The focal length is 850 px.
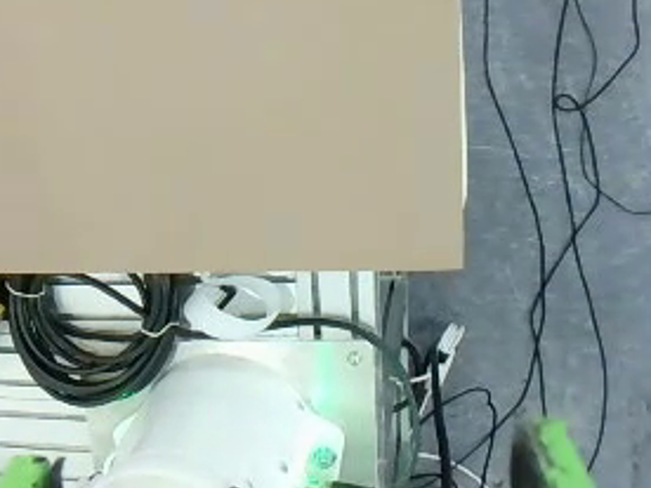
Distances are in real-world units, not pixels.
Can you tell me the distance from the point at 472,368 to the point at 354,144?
994mm

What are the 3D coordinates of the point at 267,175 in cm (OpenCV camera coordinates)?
(-3.3, -3.9, 48.7)

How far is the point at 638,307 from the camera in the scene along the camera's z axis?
1350 millimetres

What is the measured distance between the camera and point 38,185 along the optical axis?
0.505 meters

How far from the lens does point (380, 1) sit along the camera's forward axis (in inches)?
17.96

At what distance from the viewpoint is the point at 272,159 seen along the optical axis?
0.484 m

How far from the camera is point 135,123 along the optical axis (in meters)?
0.489

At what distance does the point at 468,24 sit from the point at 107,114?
0.914 m

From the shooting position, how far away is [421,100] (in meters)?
0.466

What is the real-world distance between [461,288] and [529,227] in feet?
0.492

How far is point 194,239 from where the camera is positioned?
1.642ft

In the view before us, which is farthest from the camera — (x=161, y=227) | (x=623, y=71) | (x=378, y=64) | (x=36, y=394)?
(x=623, y=71)

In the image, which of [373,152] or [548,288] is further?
[548,288]

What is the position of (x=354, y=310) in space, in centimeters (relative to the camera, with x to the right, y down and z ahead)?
(2.2, 4.8, 62.1)

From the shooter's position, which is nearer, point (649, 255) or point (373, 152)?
point (373, 152)

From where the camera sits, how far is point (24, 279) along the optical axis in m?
0.643

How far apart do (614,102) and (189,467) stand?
1018 mm

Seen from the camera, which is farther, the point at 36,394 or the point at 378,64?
the point at 36,394

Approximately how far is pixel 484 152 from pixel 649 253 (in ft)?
1.060

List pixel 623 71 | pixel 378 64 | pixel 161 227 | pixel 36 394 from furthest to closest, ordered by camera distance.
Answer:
1. pixel 623 71
2. pixel 36 394
3. pixel 161 227
4. pixel 378 64

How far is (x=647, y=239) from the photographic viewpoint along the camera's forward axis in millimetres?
1325

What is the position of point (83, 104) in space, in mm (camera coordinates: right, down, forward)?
(-144, -83, 490)

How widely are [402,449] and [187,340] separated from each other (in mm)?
190
